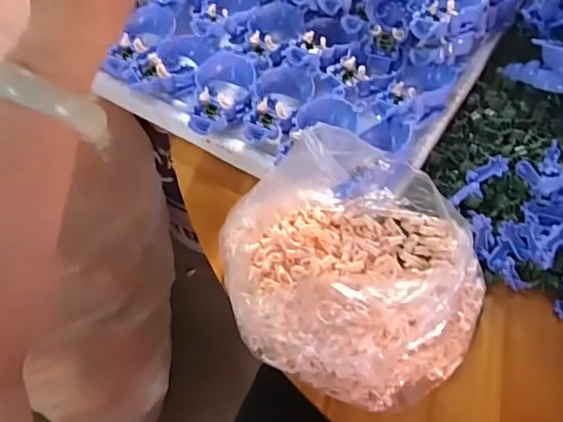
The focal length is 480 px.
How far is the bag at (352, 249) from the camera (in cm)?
42.0
